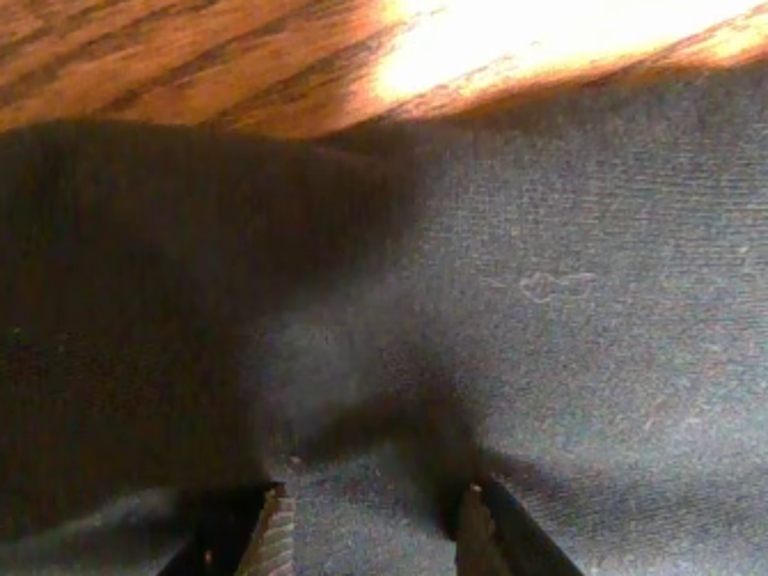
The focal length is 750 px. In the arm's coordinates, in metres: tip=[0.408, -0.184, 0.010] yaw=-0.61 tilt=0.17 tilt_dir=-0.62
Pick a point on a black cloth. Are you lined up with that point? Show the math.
Black cloth: at (677, 292)
Spot straight below the gripper: (370, 494)
Gap right in the picture ≈ 0.037 m
Gap up in the picture ≈ 0.027 m
Picture right, in the arm's axes = (cos(yaw), sin(yaw)) = (cos(-0.61), sin(-0.61)) = (0.820, -0.573)
Picture up, in the arm's axes = (-sin(yaw), cos(yaw)) = (0.573, 0.820)
Move = gap right × picture right + gap up × picture up = 0.037 × (0.820, -0.573) + 0.027 × (0.573, 0.820) = (0.046, 0.001) m
New position = tip + move = (0.408, -0.184) + (0.046, 0.001) = (0.454, -0.183) m
Distance to move = √(0.046² + 0.001²) = 0.046 m
Lined up (within 0.02 m)? 0.046 ≥ 0.02, so no
